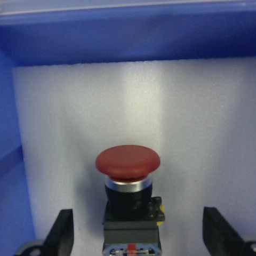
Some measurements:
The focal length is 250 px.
Q1. What movement along the gripper's own three axes takes its tips to the red button located at (x=128, y=163)?
[a] left by 6 mm, then down by 38 mm, then back by 10 mm [b] left by 6 mm, then up by 38 mm, then back by 10 mm
A1. b

